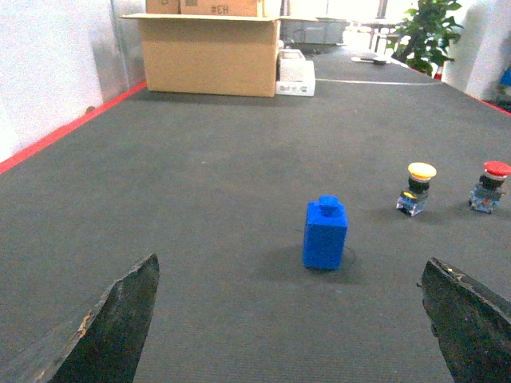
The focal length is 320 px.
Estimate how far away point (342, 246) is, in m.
0.388
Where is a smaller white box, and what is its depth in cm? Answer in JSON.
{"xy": [291, 59], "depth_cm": 114.0}
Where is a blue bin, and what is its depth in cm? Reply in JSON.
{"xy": [327, 219], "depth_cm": 37.9}
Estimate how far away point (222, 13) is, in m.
1.048
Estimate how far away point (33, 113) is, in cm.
74.6
